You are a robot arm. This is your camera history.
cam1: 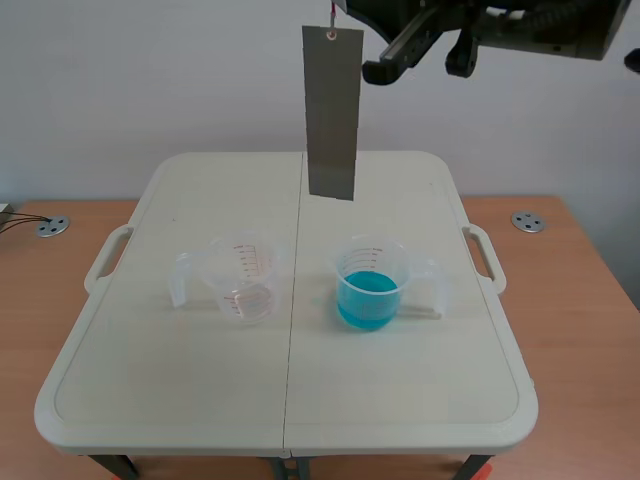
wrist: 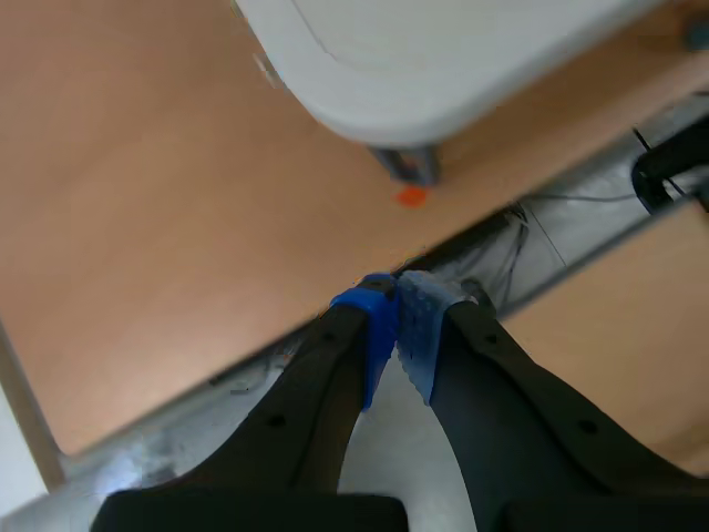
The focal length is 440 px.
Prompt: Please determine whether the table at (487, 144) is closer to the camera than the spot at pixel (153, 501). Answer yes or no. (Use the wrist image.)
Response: no

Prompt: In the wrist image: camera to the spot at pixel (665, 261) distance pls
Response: 33.6 cm

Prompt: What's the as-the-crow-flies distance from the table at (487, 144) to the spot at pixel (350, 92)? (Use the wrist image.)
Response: 23.1 cm

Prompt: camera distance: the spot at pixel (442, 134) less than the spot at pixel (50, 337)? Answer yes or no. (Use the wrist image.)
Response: yes

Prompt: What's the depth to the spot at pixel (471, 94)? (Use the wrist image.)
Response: 17.7 cm

